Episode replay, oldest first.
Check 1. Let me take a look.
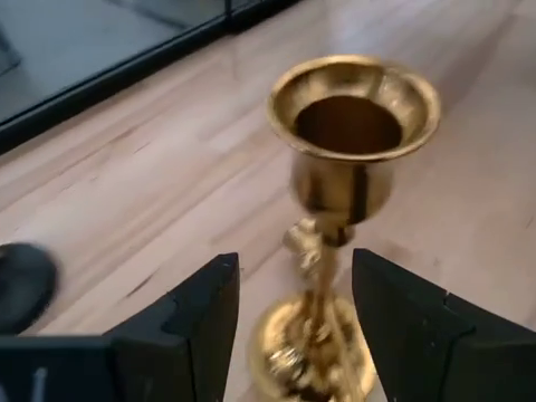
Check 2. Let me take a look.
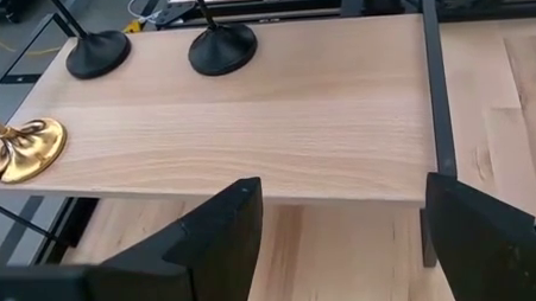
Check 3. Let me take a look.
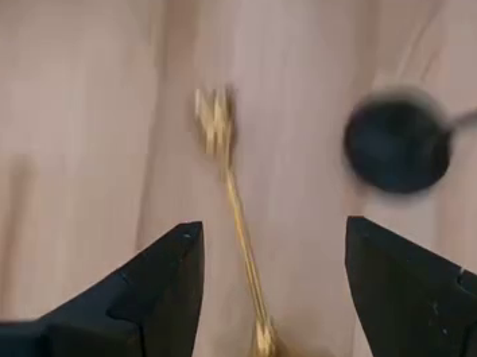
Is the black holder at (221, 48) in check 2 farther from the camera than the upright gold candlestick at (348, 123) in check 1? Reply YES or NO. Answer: YES
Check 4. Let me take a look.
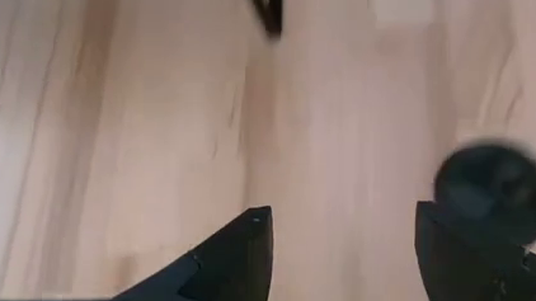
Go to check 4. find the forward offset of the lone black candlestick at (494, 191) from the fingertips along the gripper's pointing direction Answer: 5.0 inches
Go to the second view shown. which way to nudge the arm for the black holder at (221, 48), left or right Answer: left
